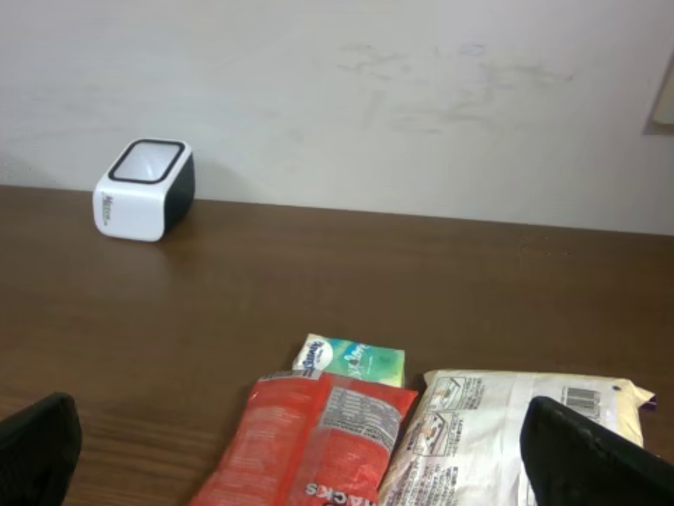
**Question:** Checking: how far is pixel (177, 260) from my camera right now?
A. 486mm
B. 121mm
C. 243mm
D. 60mm
**Answer:** A

**Question:** farther from camera: pixel (214, 163) than pixel (427, 284)?
A. Yes
B. No
**Answer:** A

**Question:** Range to pixel (558, 179)?
A. 284mm
B. 601mm
**Answer:** B

**Question:** Would you say pixel (166, 228) lies more than 400mm from where the camera is?
A. No
B. Yes
**Answer:** B

**Question:** how far away is pixel (200, 405) from the camera in this shot
A. 584mm
B. 314mm
**Answer:** B

**Question:** How far are pixel (214, 163) and pixel (177, 260) from each other?
A. 129mm
B. 268mm
C. 186mm
**Answer:** C

**Question:** For this image, determine the depth of pixel (361, 35).
A. 3792mm
B. 1969mm
C. 531mm
D. 1022mm
**Answer:** C

**Question:** How far is it from pixel (166, 228) over to pixel (558, 179)?
A. 490mm
B. 1779mm
C. 934mm
**Answer:** A

